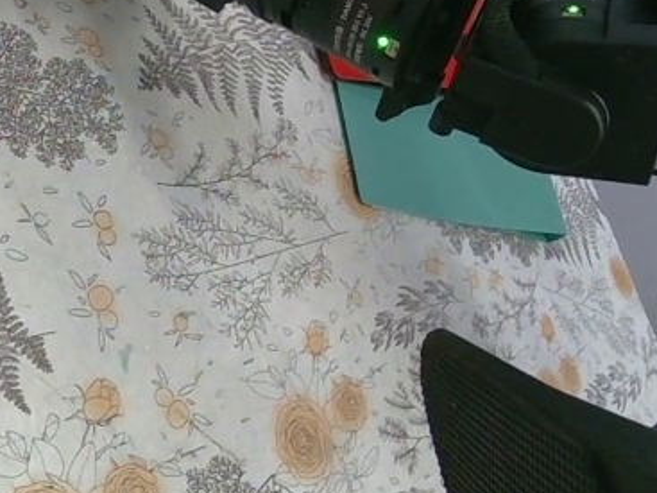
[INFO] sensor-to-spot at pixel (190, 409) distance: 33.7 cm.
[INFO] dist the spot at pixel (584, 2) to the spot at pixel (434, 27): 5.3 cm.
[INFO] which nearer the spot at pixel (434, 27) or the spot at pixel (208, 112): The spot at pixel (434, 27).
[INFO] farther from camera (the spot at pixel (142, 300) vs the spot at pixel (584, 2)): The spot at pixel (142, 300).
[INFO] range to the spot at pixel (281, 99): 46.0 cm.
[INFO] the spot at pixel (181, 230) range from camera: 36.6 cm.
